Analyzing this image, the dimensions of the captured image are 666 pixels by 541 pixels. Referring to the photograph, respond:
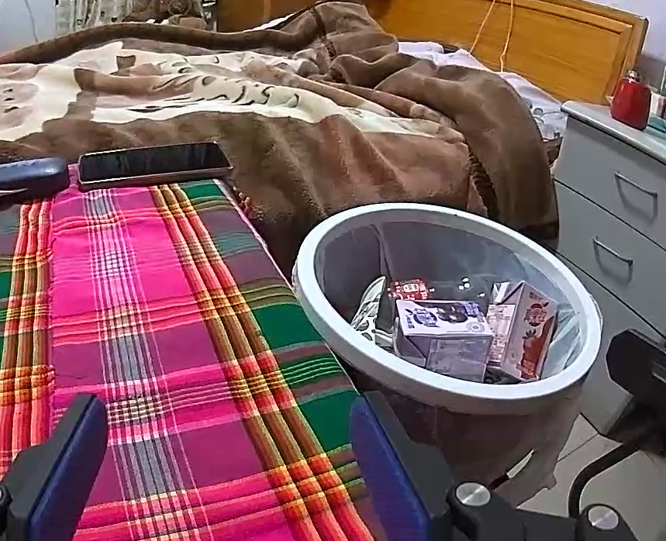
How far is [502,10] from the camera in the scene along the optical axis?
1.319 meters

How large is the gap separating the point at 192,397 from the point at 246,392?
28 millimetres

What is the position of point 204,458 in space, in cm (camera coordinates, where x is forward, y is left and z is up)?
(20.4, 5.7, -8.8)

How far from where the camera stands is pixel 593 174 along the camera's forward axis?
83.1 centimetres

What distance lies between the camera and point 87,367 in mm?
236

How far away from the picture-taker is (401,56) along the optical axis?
1130 millimetres

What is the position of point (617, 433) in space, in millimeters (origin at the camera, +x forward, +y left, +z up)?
(896, -663, -352)

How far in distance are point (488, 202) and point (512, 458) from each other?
2.083 ft

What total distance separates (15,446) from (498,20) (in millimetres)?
1627

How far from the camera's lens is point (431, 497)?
0.080 meters

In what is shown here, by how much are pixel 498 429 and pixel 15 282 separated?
0.340 meters

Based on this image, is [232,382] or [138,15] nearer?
[232,382]

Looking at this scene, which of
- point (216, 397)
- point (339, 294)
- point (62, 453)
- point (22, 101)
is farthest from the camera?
point (22, 101)

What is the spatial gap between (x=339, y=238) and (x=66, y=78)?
40.45 inches

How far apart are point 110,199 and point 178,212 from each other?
7.2 centimetres

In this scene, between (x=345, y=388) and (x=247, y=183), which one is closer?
(x=345, y=388)

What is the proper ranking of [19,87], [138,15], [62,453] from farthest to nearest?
[138,15], [19,87], [62,453]

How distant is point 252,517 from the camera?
0.597ft

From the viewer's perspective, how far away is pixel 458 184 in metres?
0.843

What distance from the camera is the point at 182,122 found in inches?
27.47

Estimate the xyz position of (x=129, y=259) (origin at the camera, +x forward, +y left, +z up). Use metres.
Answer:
(0.329, 0.149, 0.009)

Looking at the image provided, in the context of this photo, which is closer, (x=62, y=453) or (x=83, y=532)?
(x=62, y=453)

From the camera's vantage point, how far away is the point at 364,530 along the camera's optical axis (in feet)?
0.607
